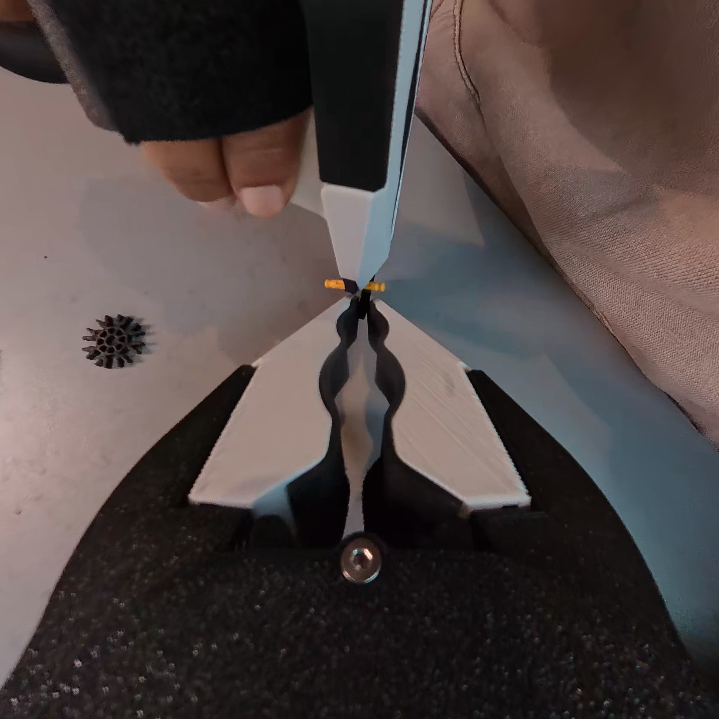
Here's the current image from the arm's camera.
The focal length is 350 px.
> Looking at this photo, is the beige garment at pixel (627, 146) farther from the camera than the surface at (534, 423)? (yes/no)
Yes.
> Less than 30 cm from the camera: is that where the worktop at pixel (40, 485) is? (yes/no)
Yes.
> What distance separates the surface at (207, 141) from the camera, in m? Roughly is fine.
About 0.07 m.
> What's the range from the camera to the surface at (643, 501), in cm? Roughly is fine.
About 16 cm.
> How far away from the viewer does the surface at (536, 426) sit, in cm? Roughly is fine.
About 8 cm.
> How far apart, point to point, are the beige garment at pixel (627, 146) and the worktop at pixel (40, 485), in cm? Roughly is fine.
About 25 cm.
